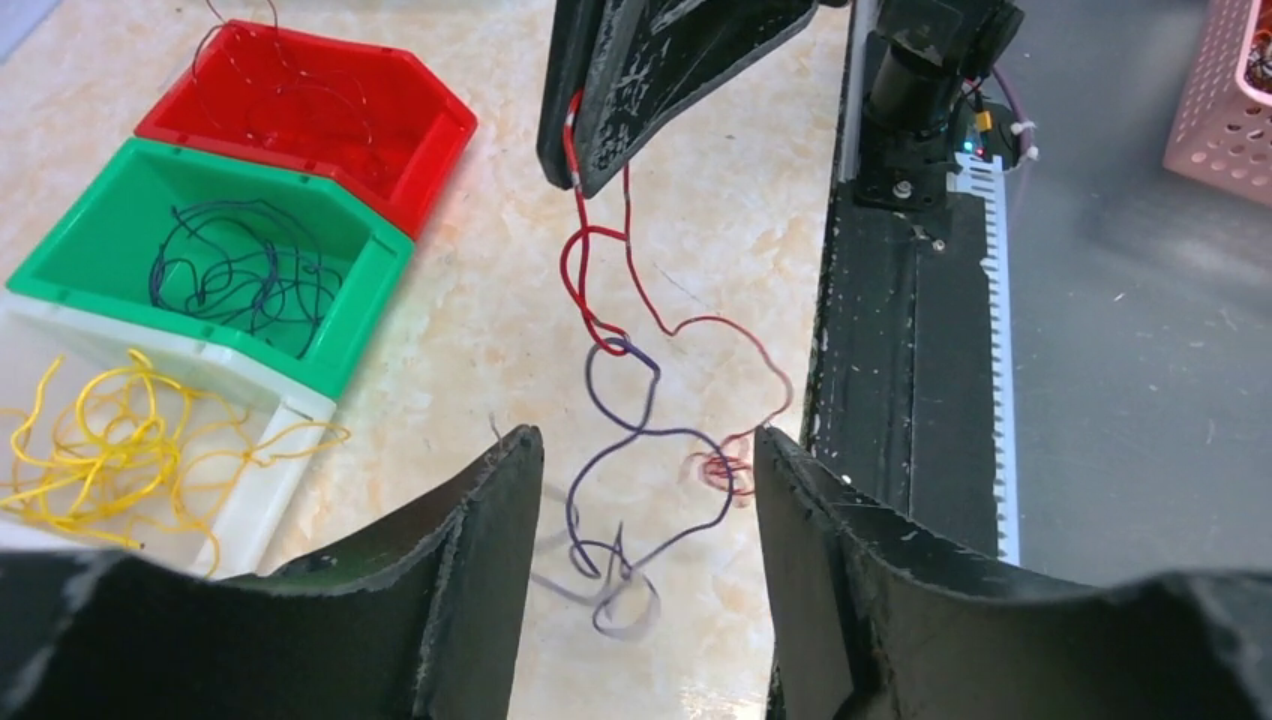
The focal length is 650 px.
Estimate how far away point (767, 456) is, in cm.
13.4
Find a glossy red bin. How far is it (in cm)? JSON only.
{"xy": [297, 101], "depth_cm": 49.4}
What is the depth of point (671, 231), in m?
0.49
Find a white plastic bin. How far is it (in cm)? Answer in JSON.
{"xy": [45, 330], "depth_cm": 36.5}
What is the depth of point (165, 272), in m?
0.44
